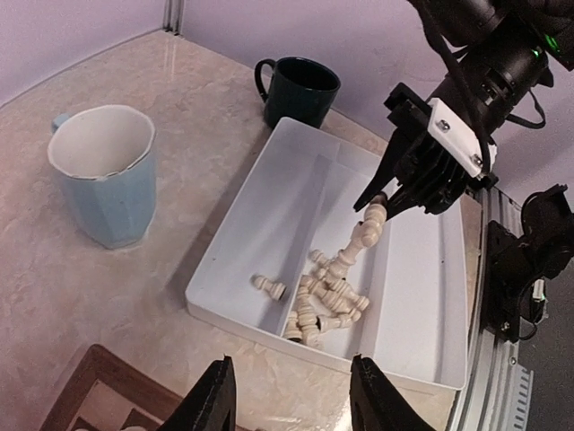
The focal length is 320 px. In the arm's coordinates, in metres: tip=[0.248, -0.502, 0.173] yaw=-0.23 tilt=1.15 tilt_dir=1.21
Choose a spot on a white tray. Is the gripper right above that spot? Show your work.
White tray: at (291, 208)
Going straight down, the gripper lands at: (233, 406)
Error right in the image ≈ 0.049 m
Error up in the image ≈ 0.206 m
Image right, in the arm's axes = (cos(yaw), sin(yaw)) = (cos(-0.23), sin(-0.23)) = (0.974, -0.228)
Image up, in the arm's axes = (-sin(yaw), cos(yaw)) = (0.228, 0.974)
Move = error right · image right + error up · image up = 0.049 · (0.974, -0.228) + 0.206 · (0.228, 0.974) = (0.095, 0.189) m
Target = tip + move = (0.248, -0.502) + (0.095, 0.189) = (0.343, -0.313) m
Distance to move = √(0.095² + 0.189²) = 0.212 m
Lined up (within 0.02 m)? 0.212 ≥ 0.02, so no
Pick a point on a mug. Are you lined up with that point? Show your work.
Mug: at (100, 154)
Going straight down, the gripper lands at: (233, 406)
Error right in the image ≈ -0.139 m
Error up in the image ≈ 0.170 m
Image right, in the arm's axes = (cos(yaw), sin(yaw)) = (cos(-0.23), sin(-0.23)) = (0.974, -0.228)
Image up, in the arm's axes = (-sin(yaw), cos(yaw)) = (0.228, 0.974)
Move = error right · image right + error up · image up = -0.139 · (0.974, -0.228) + 0.170 · (0.228, 0.974) = (-0.097, 0.197) m
Target = tip + move = (0.248, -0.502) + (-0.097, 0.197) = (0.151, -0.305) m
Distance to move = √((-0.097)² + 0.197²) = 0.220 m
Lined up (within 0.02 m)? 0.220 ≥ 0.02, so no
